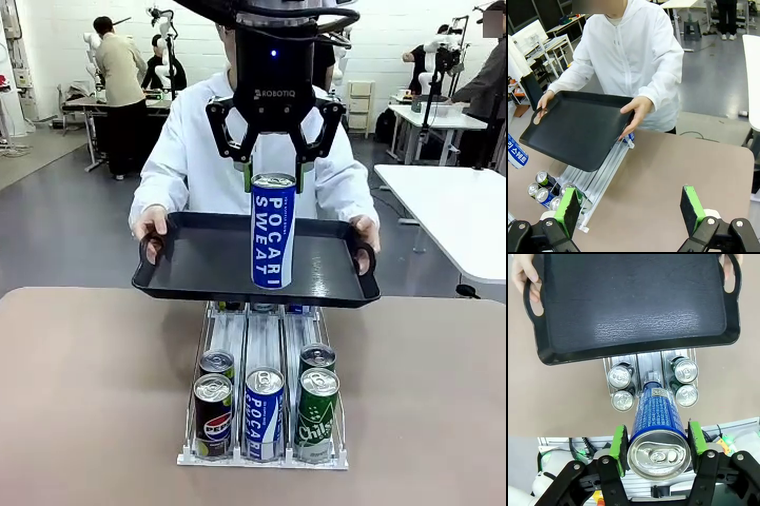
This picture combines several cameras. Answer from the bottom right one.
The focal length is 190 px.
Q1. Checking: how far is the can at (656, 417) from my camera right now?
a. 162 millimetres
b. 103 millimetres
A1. a

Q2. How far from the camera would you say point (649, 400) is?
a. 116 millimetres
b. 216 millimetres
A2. b

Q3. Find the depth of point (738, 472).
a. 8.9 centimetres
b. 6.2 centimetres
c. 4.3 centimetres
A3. a

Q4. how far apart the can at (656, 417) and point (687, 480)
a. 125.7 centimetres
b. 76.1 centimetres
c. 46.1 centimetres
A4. b

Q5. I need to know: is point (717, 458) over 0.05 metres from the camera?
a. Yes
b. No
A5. a

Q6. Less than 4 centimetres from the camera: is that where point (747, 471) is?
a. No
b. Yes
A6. a

